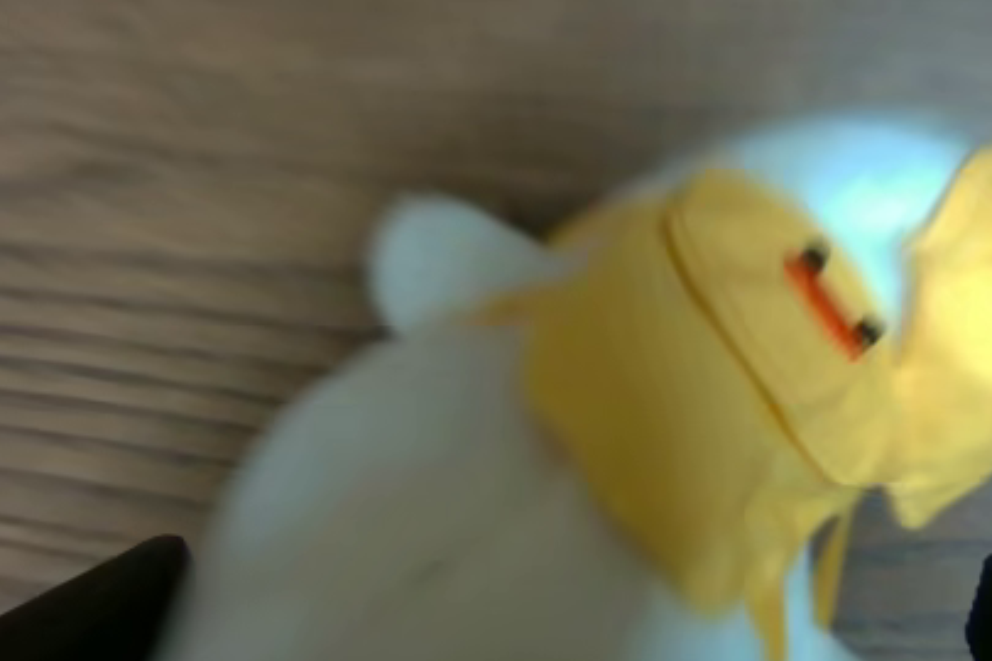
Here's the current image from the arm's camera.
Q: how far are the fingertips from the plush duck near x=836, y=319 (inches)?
1.7

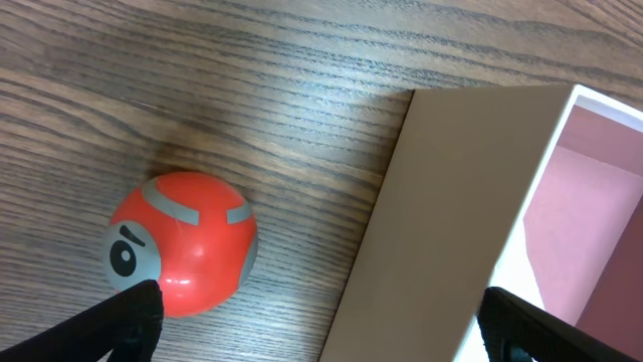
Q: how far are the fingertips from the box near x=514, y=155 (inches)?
2.8

